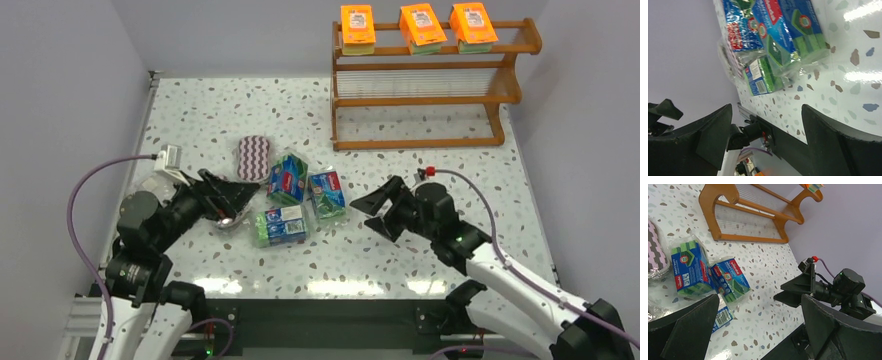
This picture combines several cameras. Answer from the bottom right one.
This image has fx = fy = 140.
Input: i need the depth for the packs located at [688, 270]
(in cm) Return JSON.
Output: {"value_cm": 31.6}
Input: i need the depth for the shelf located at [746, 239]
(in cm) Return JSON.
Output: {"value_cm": 59.9}
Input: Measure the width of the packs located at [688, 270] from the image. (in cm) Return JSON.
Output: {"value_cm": 8.5}
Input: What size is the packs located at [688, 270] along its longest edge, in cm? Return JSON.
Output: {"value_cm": 14.9}
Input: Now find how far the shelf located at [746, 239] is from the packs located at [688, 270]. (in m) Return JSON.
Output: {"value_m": 0.327}
